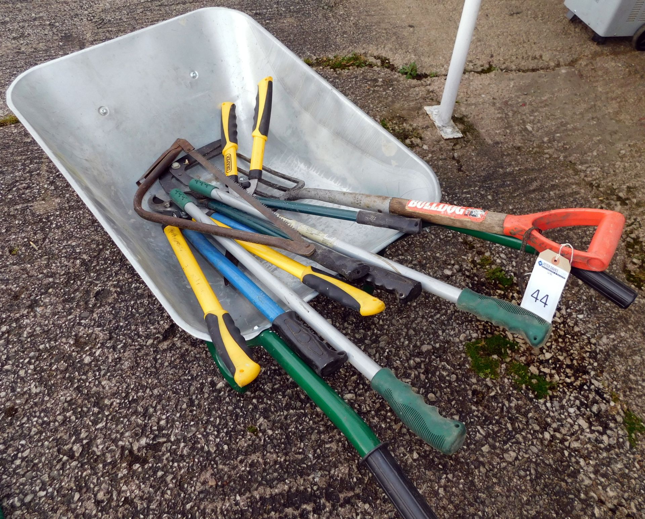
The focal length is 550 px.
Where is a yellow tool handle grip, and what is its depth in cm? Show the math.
Position in the image: (316, 279)
Edge pixels: (212, 219), (381, 311)
Size in pixels = √((381 − 212)² + (311 − 219)²) = 192 px
True size ≈ 26.7 cm
Distance = focal length × true size / size in pixels = 550 × 26.7 / 192 = 76.5 cm
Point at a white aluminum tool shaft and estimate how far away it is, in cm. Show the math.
Position in the image: (352, 249)
Edge pixels: (213, 191), (459, 296)
Size in pixels = √((459 − 213)² + (296 − 191)²) = 267 px
True size ≈ 38.8 cm
Distance = focal length × true size / size in pixels = 550 × 38.8 / 267 = 79.9 cm
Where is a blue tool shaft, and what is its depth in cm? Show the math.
Position in the image: (234, 275)
Edge pixels: (184, 230), (277, 315)
Size in pixels = √((277 − 184)² + (315 − 230)²) = 126 px
True size ≈ 19.2 cm
Distance = focal length × true size / size in pixels = 550 × 19.2 / 126 = 83.8 cm
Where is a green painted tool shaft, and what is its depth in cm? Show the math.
Position in the image: (320, 393)
Edge pixels: (261, 334), (373, 447)
Size in pixels = √((373 − 261)² + (447 − 334)²) = 159 px
True size ≈ 19.7 cm
Distance = focal length × true size / size in pixels = 550 × 19.7 / 159 = 68.1 cm
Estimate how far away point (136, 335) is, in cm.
93.6
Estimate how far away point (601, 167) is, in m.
1.184
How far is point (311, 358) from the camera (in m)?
0.689
